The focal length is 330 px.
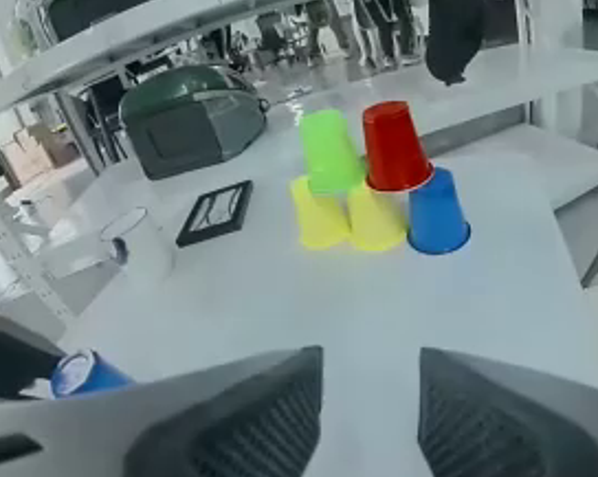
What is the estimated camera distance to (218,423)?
7.5 cm

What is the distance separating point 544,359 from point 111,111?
8.085 feet

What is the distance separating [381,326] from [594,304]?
1.470ft

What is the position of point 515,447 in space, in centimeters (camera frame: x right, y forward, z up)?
(5.0, 6.5, -5.4)

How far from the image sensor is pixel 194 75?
28.73 inches

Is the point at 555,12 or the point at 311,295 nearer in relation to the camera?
the point at 311,295

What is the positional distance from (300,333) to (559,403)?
0.909 ft

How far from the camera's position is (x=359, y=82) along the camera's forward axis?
114.2 cm

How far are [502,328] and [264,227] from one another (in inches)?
14.00

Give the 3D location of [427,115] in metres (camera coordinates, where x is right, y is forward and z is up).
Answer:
(0.300, 0.709, 0.292)

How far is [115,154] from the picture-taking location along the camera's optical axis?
6.752 feet

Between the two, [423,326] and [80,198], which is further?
[80,198]

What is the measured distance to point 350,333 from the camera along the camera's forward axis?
30.4cm

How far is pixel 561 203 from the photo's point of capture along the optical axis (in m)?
0.951

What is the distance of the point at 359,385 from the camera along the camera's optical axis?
0.260 metres

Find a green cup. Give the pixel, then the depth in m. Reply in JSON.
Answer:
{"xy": [328, 148], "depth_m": 0.337}

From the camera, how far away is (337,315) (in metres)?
0.327

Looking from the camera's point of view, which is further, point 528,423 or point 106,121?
point 106,121

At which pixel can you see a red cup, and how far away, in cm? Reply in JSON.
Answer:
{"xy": [394, 143], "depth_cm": 29.4}
